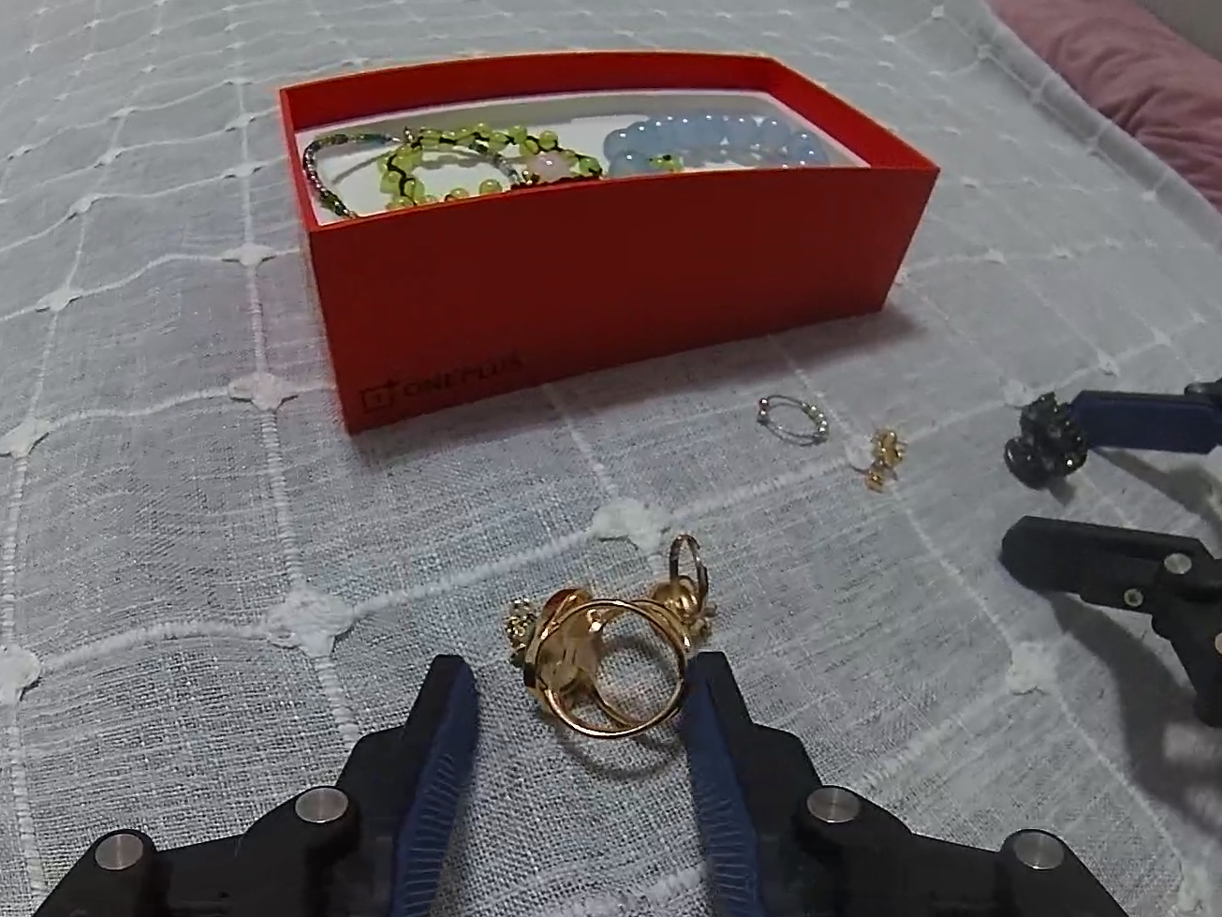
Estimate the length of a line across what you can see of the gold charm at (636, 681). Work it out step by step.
Physical span ~ 2.7 cm
Edges: (603, 598), (654, 727)
Span in pixels = sqrt((654 - 603)**2 + (727 - 598)**2) = 139 px
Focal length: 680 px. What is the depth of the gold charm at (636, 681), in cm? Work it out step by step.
Distance from the camera = focal length * physical span / span in pixels = 680 * 2.7 / 139 = 13.2 cm
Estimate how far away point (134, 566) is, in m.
0.125
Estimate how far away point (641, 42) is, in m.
0.409
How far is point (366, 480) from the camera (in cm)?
14.8
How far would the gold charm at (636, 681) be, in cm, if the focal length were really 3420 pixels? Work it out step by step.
Distance from the camera = focal length * physical span / span in pixels = 3420 * 2.7 / 139 = 66.4 cm
